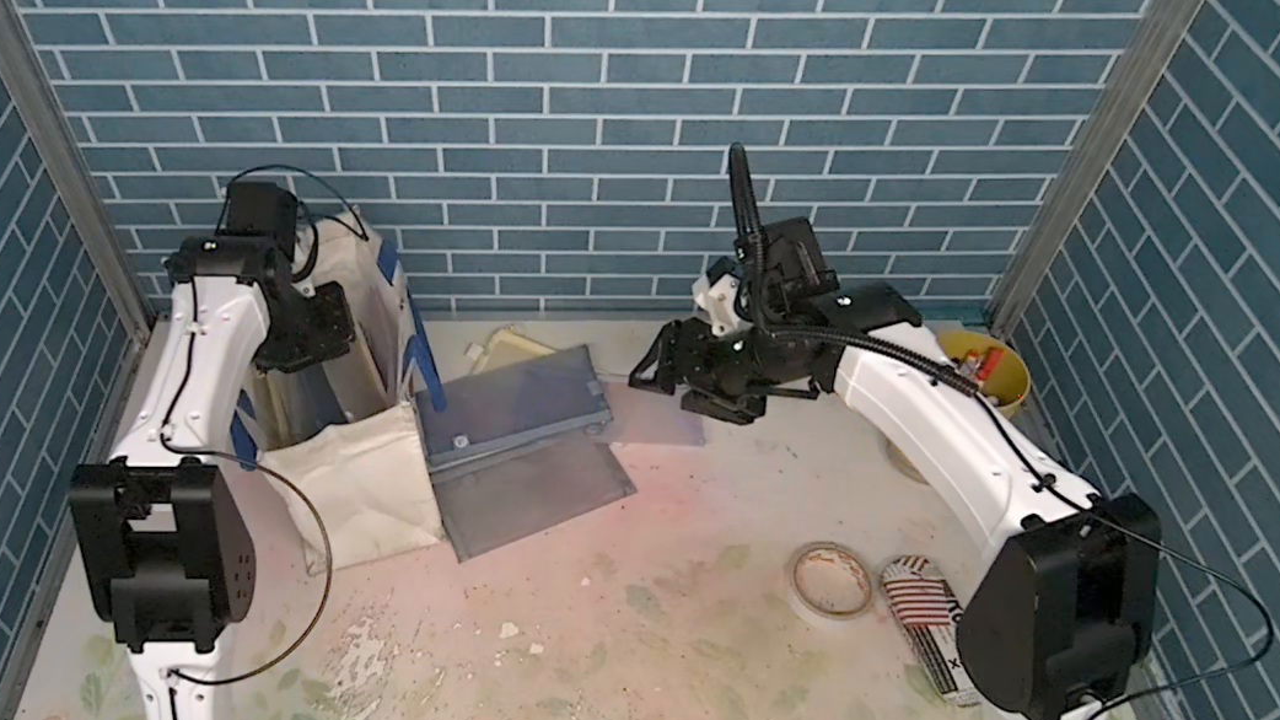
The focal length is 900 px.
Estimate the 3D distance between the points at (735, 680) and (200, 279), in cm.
62.8
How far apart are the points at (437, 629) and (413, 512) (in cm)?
12.7
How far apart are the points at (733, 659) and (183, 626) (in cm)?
56.0
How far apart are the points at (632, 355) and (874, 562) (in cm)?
39.7
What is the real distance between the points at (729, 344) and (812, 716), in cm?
39.3
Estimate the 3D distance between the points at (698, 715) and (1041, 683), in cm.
41.5
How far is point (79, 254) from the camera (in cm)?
113.0
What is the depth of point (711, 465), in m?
1.076
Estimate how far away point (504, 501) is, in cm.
104.3
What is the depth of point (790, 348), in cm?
66.9
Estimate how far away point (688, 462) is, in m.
1.082
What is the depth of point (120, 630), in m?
0.601
